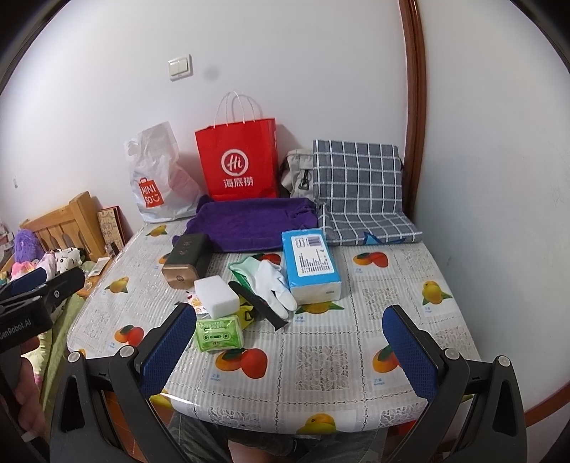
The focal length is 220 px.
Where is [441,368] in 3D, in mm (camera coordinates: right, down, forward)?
(54, 45, 55)

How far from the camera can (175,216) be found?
0.647 m

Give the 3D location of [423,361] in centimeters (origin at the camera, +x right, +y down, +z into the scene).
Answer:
(5.1, 4.5, 6.3)

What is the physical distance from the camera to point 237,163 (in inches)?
24.29

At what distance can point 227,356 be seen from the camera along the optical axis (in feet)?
1.017

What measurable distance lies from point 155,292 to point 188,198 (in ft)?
1.113

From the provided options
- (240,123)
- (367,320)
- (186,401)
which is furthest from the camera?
(240,123)

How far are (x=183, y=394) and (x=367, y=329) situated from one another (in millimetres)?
320

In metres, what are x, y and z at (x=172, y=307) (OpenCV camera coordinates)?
(-0.238, 0.133, 0.387)

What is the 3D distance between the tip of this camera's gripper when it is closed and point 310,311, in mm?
265

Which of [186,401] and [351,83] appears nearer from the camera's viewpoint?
[186,401]

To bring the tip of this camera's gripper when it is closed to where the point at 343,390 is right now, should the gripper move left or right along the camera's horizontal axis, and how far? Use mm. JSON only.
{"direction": "right", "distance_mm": 77}

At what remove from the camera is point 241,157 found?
60.6cm

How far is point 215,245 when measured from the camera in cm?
51.0

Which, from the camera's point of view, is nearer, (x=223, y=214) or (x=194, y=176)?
(x=223, y=214)

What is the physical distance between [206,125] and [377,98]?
23.52 inches

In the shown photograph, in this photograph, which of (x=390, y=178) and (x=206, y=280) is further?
(x=390, y=178)

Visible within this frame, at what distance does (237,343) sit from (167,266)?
0.723 feet

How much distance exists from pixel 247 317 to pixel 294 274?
10.9 cm

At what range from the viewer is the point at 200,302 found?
1.186ft

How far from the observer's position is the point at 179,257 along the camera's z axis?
16.56 inches

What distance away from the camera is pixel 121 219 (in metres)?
0.850

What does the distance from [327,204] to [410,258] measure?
26.5 cm

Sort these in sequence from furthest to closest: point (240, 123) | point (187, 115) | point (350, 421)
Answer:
point (187, 115) → point (240, 123) → point (350, 421)

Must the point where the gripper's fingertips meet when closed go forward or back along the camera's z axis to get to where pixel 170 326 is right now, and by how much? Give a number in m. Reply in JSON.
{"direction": "back", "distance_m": 0.049}

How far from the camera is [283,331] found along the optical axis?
34.7cm

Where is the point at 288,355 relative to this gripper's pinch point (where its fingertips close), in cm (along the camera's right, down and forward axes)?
(-0.3, 14.1, 18.4)
